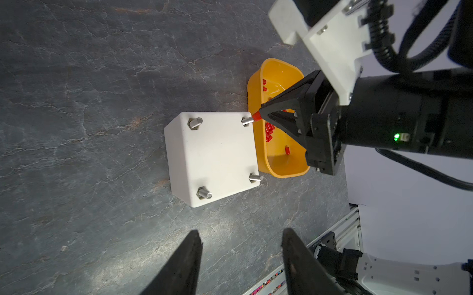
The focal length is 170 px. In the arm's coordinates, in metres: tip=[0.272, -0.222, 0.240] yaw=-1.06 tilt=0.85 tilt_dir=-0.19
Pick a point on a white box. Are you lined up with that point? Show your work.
White box: pixel (212, 161)
Spot straight below the gripper: (159, 194)
Error right in the image ≈ 0.038 m
Error up in the image ≈ 0.047 m
Image right, in the arm's axes = (cos(yaw), sin(yaw)) = (cos(-1.06), sin(-1.06)) = (0.489, -0.872)
Image up, in the arm's axes = (-sin(yaw), cos(yaw)) = (0.872, 0.489)
Move = error right × image right + error up × image up = 0.038 × (0.489, -0.872) + 0.047 × (0.872, 0.489) = (0.060, -0.010) m
Target = tip + move = (0.272, -0.222) + (0.060, -0.010) = (0.332, -0.232) m
Length of the move = √(0.060² + (-0.010)²) = 0.061 m
Lined up (within 0.02 m)? 0.061 ≥ 0.02, so no
